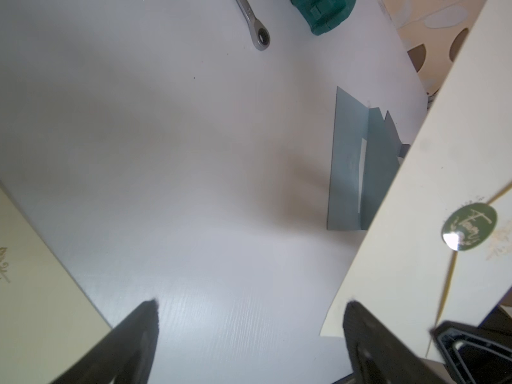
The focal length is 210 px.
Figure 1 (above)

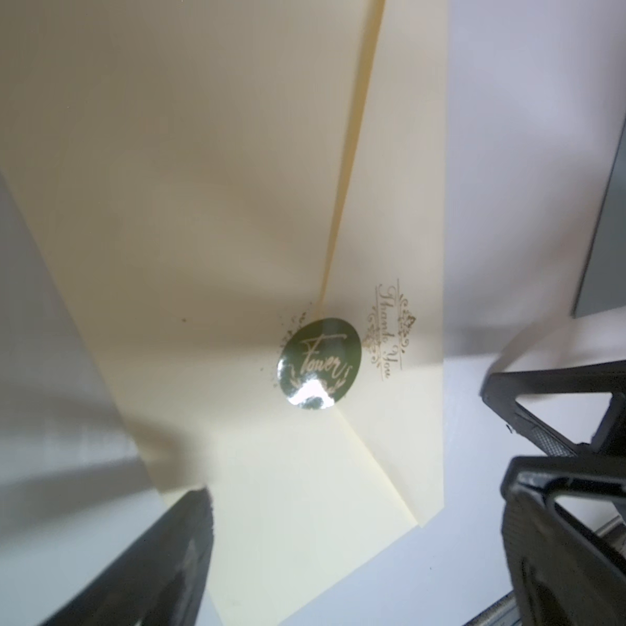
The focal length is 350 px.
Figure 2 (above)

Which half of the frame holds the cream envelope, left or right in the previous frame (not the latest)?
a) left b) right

b

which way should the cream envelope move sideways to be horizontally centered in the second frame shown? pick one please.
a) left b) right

b

